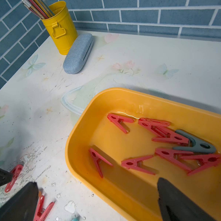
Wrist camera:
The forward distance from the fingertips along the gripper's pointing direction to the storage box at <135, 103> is 16.4 centimeters.
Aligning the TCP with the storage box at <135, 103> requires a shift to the right.
